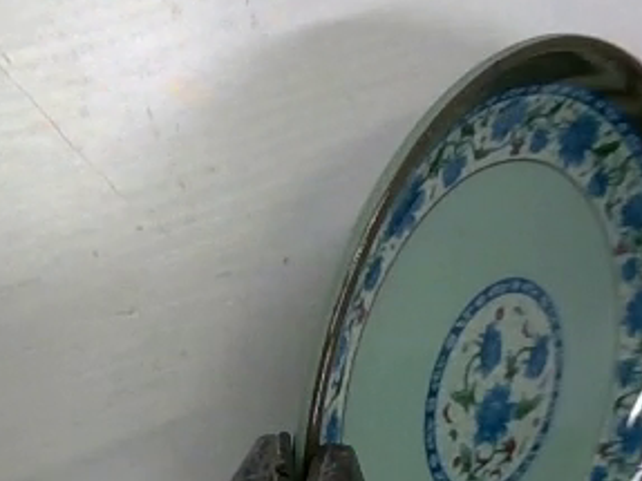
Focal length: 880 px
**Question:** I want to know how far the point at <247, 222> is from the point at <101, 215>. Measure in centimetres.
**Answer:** 3.4 cm

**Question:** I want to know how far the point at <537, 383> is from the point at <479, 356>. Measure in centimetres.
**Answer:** 2.4 cm

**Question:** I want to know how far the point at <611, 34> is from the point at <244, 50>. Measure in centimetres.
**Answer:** 10.2 cm

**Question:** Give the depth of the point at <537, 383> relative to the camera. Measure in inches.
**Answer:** 8.1 in

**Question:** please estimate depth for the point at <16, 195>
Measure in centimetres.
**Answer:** 19.5 cm

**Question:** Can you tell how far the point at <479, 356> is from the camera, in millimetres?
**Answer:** 192 mm

